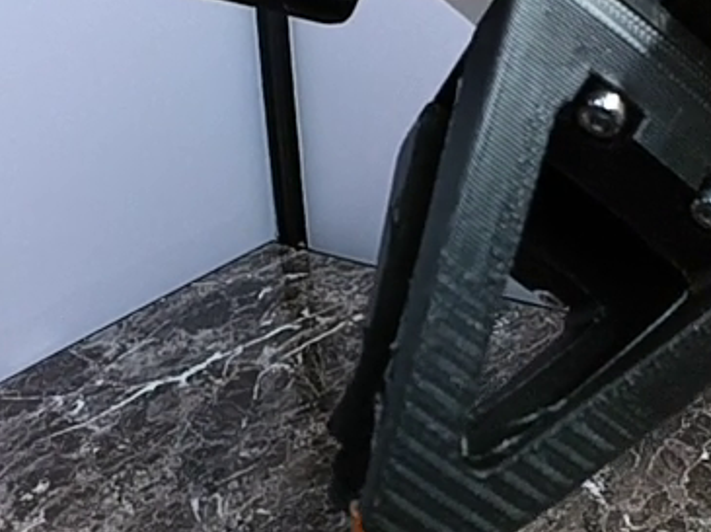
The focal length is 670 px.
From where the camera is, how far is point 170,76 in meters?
0.742

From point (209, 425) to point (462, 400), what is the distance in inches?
18.69

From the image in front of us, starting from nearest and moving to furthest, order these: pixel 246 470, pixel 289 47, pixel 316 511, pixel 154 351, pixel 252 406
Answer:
pixel 316 511, pixel 246 470, pixel 252 406, pixel 154 351, pixel 289 47

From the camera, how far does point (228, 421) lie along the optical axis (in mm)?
527

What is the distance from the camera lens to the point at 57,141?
0.638 metres

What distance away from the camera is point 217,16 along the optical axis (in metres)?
0.778

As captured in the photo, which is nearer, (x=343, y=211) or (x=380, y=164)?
(x=380, y=164)

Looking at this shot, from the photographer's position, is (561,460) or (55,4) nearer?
(561,460)

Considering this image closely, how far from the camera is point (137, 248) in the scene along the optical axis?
0.748 metres

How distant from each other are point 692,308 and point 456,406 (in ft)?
0.121

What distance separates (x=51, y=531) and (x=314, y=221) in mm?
618

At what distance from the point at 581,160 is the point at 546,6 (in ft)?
0.074

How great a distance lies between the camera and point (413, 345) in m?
0.081

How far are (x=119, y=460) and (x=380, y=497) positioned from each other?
0.465 m

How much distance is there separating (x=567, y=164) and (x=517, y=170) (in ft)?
0.051

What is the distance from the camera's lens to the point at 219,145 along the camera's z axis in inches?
32.61

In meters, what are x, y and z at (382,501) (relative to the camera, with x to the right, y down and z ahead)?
(0.003, 0.029, 0.079)

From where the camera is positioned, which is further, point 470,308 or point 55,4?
point 55,4

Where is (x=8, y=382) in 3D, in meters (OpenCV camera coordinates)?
(-0.340, 0.118, 0.591)

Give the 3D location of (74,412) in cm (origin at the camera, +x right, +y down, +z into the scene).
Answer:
(-24.6, 13.0, 54.5)

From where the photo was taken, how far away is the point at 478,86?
3.23 inches

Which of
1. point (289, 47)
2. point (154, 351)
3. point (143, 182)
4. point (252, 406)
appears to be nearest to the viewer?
point (252, 406)

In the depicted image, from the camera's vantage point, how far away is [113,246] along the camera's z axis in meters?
0.721
